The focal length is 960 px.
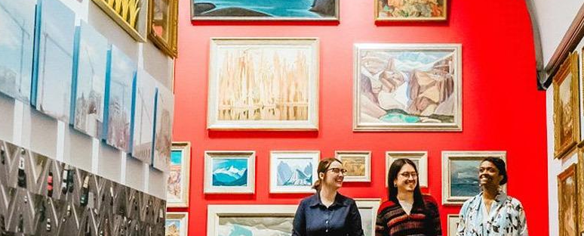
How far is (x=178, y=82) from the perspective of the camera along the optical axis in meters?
12.7

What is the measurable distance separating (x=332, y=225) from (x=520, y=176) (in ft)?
15.4

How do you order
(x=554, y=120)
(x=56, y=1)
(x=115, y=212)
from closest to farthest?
(x=56, y=1)
(x=115, y=212)
(x=554, y=120)

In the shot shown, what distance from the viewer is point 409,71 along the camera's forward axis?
12415 millimetres

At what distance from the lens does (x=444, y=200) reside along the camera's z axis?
12082 mm

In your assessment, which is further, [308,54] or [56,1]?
[308,54]

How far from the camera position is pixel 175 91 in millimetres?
12792

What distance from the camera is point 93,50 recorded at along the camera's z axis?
6.20 meters

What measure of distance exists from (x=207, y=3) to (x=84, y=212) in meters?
7.14

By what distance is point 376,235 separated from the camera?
27.5ft

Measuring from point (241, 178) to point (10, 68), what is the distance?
7495mm

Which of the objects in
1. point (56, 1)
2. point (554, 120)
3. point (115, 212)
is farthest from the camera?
point (554, 120)

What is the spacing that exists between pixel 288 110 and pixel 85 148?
21.3ft

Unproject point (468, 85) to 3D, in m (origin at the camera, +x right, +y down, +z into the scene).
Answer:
(2.29, -0.43, 12.36)

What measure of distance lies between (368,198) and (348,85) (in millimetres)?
1509

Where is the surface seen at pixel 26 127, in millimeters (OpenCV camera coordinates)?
(-1387, 53, 5233)

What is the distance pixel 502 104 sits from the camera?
12.3m

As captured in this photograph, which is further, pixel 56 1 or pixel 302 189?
pixel 302 189

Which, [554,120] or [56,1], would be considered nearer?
[56,1]

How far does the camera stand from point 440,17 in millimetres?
12498

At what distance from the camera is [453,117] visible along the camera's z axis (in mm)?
12270

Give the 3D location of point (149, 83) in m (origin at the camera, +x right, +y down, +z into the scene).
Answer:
(-1.08, -0.26, 7.50)

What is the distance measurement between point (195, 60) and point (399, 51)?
8.75 ft
